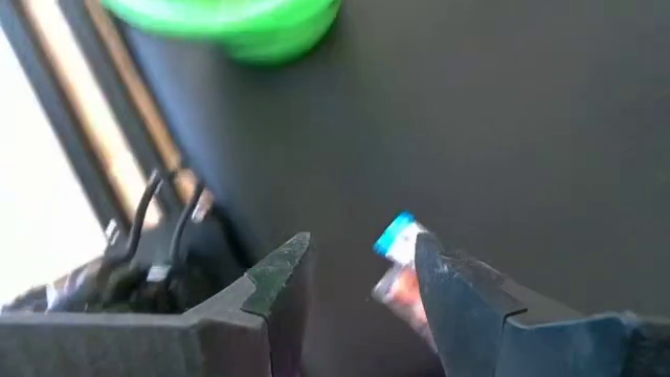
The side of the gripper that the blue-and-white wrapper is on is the right.
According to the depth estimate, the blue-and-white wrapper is 290 millimeters from the camera.
